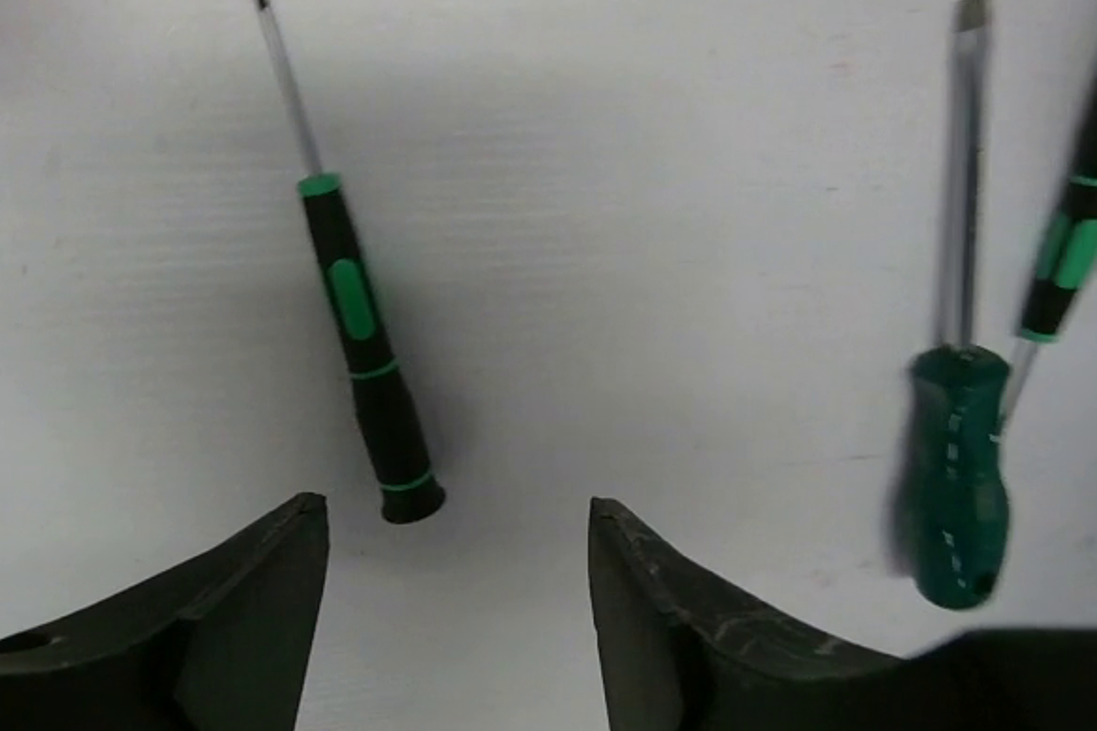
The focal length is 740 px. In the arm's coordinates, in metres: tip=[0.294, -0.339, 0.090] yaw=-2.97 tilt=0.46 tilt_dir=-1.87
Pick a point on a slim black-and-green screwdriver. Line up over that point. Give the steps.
Slim black-and-green screwdriver: pixel (386, 410)
Going straight down, the gripper lands at: (412, 376)
Gap right in the picture ~ -0.008 m
Gap up in the picture ~ -0.005 m
Picture right, in the arm's axes = (cos(yaw), sin(yaw)) = (cos(-2.97), sin(-2.97)) = (-0.985, -0.171)
Picture up, in the arm's axes = (-sin(yaw), cos(yaw)) = (0.171, -0.985)
Move = gap right * picture right + gap up * picture up = -0.008 * (-0.985, -0.171) + (-0.005) * (0.171, -0.985) = (0.007, 0.006) m
New position = tip + move = (0.294, -0.339) + (0.007, 0.006) = (0.301, -0.333) m
Distance to move = sqrt(0.007**2 + 0.006**2) = 0.009 m
Lined up before the move (within 0.02 m)? 0.009 < 0.02, so yes
